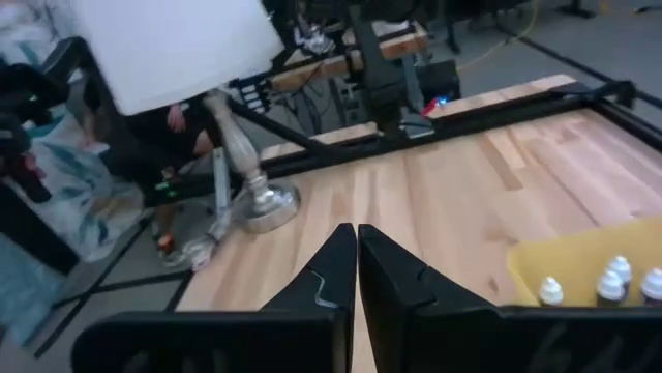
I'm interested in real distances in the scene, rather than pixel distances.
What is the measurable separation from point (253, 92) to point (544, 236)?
1.653 meters

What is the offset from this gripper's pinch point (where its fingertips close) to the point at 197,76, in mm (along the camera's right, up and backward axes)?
(-171, 150, -300)

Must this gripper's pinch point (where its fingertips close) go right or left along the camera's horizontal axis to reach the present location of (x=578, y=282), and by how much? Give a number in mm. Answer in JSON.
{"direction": "right", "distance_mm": 248}

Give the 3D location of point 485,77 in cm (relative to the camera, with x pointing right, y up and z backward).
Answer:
(146.6, 99.4, -311.9)

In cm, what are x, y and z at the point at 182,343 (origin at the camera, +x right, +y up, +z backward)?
(-1.6, -1.7, -3.5)

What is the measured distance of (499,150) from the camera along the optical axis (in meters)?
0.596

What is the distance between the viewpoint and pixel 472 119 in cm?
68.8

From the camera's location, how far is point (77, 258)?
2350 mm

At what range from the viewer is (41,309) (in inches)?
78.34

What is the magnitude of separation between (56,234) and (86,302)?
55.1 cm

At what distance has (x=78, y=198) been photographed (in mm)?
2434

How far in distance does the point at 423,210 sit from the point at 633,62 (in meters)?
3.085

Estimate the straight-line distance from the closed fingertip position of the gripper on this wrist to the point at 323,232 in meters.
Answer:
0.454

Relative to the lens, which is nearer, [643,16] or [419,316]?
[419,316]

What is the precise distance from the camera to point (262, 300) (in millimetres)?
472

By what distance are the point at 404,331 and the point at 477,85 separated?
3359mm

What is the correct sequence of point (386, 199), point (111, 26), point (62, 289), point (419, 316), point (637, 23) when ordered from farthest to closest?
point (637, 23) > point (62, 289) > point (386, 199) > point (111, 26) > point (419, 316)

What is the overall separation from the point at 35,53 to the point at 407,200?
2961mm

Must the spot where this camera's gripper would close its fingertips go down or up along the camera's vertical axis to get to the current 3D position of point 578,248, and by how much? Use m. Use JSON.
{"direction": "down", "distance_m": 0.044}

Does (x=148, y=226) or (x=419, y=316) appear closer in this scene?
(x=419, y=316)

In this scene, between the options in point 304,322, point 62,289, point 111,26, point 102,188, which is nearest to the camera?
point 304,322

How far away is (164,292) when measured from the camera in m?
1.889

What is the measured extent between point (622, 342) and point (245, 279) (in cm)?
52.7

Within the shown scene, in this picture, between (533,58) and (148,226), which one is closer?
(148,226)

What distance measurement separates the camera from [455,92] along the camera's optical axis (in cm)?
213.9

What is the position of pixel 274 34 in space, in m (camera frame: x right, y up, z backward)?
(-0.076, 0.212, -0.476)

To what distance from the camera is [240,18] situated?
1.421 ft
